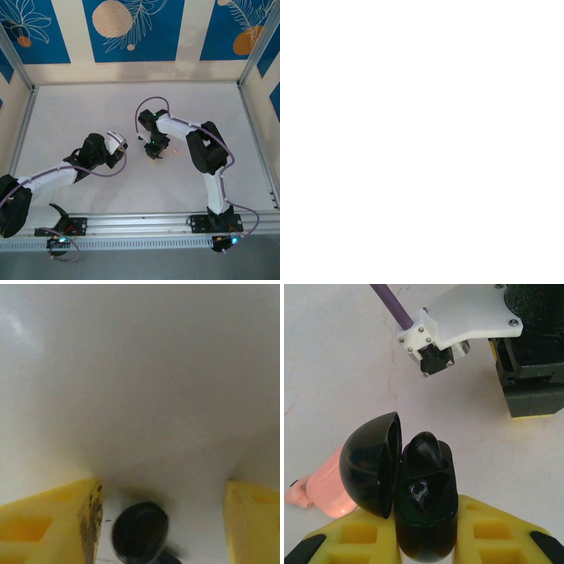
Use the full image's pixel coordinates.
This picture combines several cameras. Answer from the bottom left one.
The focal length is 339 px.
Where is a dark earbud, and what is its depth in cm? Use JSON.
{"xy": [140, 533], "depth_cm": 8.8}
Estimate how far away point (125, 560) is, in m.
0.089
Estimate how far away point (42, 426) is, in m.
0.083
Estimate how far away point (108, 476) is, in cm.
9.1
